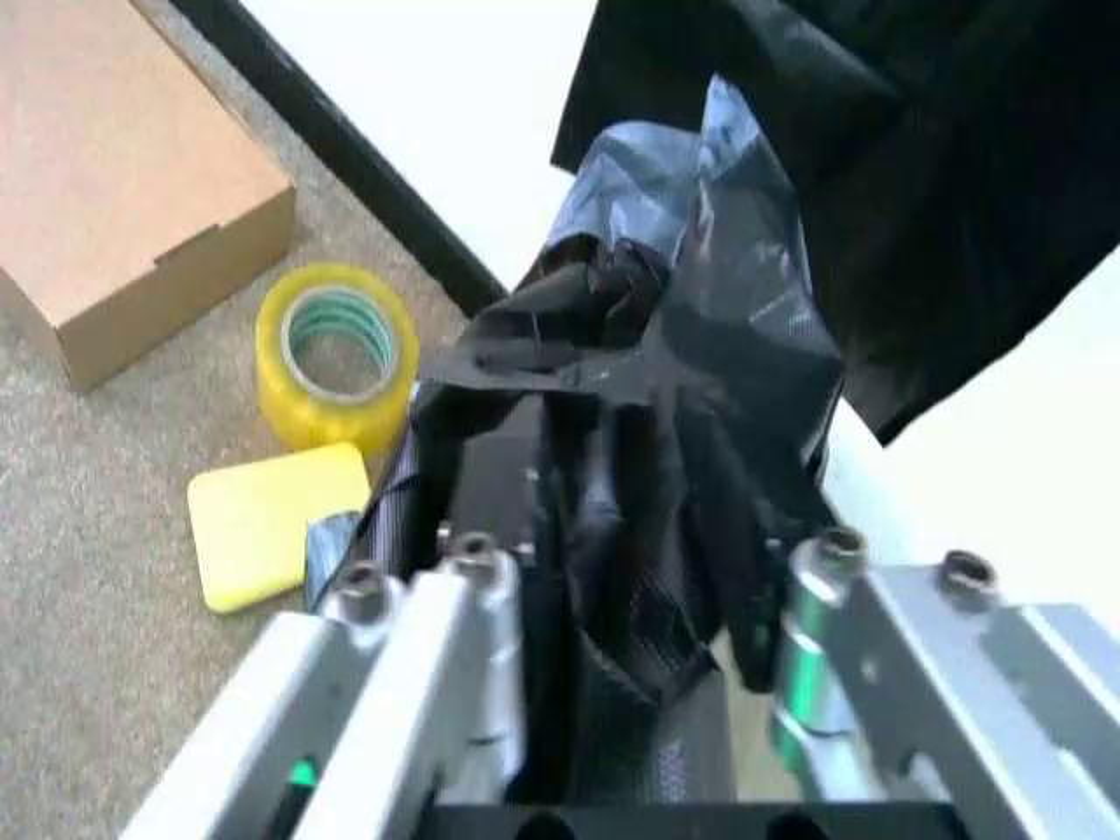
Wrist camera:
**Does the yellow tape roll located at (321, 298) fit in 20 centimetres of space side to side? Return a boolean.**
true

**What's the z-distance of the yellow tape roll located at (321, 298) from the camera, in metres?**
0.463 metres

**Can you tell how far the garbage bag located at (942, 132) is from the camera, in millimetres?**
287 millimetres

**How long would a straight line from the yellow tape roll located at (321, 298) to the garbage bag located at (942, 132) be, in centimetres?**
42.5 centimetres

